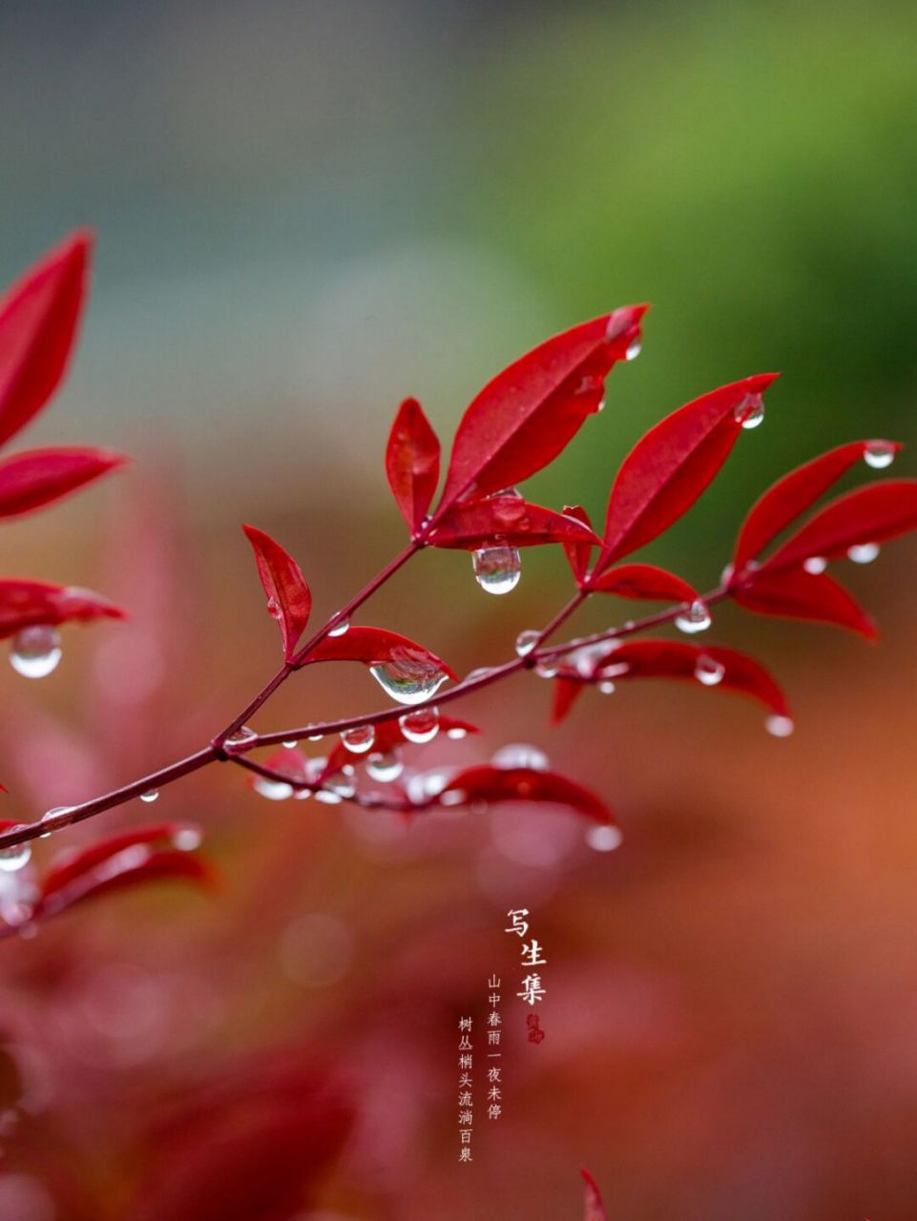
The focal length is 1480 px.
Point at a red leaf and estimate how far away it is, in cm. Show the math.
Position in the image: (536, 405)
Edge pixels: (439, 510), (644, 305)
Apparent span = sqrt((644 - 439)**2 + (510 - 305)**2) = 290 px
True span ~ 2.7 cm
Distance from the camera = focal length * true span / apparent span = 1480 * 2.7 / 290 = 13.8 cm
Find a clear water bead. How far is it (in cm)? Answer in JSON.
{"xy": [408, 675], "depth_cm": 15.1}
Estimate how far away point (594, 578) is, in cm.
15.7
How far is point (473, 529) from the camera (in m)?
0.14
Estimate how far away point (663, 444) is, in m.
0.15
